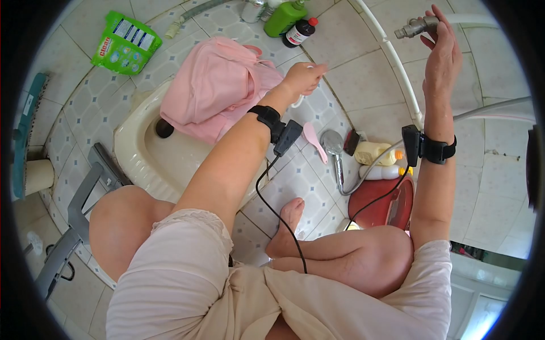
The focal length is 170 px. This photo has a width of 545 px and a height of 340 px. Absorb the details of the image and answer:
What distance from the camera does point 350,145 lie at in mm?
704

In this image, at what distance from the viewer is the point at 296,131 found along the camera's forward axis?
1.042ft

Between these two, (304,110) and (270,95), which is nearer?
(270,95)

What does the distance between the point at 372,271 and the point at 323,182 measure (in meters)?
0.50

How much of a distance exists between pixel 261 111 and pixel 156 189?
1.314 feet

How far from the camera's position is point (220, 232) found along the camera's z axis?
186 mm

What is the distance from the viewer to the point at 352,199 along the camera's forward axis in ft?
2.53

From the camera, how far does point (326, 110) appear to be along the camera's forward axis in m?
0.68

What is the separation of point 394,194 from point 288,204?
1.324ft

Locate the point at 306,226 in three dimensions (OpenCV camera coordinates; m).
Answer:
(0.125, 0.233, 0.684)

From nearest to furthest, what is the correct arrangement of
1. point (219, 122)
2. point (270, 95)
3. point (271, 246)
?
point (270, 95), point (219, 122), point (271, 246)

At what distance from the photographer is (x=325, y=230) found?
0.74 meters

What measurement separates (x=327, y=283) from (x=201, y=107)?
1.611 feet

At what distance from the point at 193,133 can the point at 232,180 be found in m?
0.30

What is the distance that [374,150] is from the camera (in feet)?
2.17

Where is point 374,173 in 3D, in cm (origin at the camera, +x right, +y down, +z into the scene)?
(43.9, 1.3, 69.1)

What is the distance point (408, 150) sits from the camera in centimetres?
23.5

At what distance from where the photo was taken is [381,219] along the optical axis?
1.934 ft

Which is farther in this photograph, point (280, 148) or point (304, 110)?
point (304, 110)

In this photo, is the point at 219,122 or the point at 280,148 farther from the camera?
the point at 219,122

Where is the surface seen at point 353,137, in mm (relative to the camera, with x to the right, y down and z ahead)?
(345, -147, 713)

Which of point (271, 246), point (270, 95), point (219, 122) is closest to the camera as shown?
point (270, 95)

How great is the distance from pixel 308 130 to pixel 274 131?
0.35 meters
